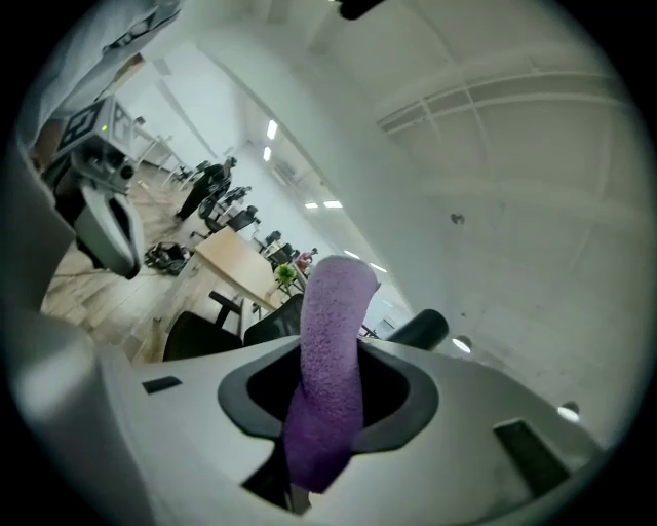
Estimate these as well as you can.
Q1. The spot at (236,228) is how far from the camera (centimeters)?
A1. 267.6 centimeters

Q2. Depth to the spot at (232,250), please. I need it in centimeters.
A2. 139.0 centimeters

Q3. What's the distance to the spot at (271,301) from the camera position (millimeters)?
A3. 1221 millimeters

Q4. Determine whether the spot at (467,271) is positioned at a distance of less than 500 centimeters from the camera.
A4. yes

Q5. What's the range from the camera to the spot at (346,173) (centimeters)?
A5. 207.7 centimeters

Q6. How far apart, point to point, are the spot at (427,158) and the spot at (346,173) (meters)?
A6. 1.290 meters

